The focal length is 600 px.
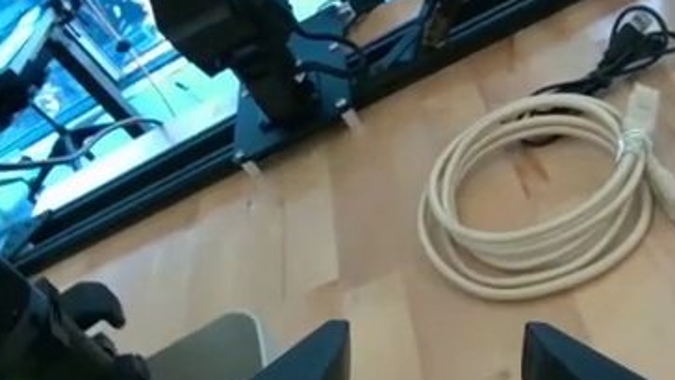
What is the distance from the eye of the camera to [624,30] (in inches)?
16.79

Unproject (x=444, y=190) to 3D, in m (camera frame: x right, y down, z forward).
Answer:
(0.073, 0.000, 0.409)

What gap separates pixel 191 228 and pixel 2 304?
33.7cm

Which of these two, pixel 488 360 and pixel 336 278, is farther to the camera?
pixel 336 278

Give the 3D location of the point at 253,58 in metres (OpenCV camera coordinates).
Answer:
(-0.071, -0.112, 0.533)

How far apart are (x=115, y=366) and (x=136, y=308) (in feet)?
0.86

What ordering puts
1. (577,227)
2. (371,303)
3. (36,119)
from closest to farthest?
(577,227), (371,303), (36,119)

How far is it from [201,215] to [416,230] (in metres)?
0.24

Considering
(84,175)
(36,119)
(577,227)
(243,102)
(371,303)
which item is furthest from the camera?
(36,119)

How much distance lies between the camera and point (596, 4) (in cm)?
49.7

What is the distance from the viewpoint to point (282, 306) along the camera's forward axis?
17.25 inches

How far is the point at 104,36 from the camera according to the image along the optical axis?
7.570 ft

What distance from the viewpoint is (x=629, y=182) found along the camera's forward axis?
13.23 inches

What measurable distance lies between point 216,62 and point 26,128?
3.08 meters

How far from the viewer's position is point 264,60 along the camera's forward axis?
537mm

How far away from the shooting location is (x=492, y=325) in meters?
0.34

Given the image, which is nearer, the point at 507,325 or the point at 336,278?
the point at 507,325

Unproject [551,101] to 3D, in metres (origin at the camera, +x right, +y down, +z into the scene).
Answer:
(0.146, -0.060, 0.404)

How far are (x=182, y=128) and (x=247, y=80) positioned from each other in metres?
0.18

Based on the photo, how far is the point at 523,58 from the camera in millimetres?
497

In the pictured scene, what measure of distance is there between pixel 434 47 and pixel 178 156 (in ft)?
0.95

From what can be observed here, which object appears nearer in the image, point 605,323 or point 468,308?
point 605,323

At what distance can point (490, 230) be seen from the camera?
0.39 metres
